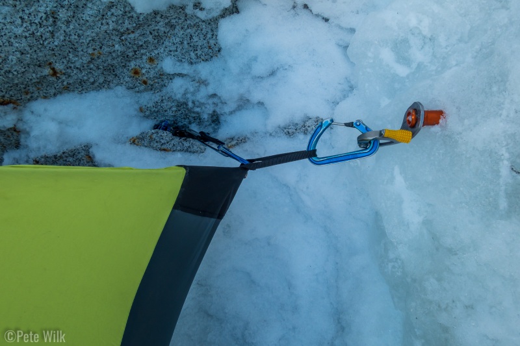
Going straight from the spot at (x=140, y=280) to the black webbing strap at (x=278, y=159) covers 10 inches.
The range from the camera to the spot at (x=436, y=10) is 31 inches.
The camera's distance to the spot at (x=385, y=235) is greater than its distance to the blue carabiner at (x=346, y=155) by 5 inches.
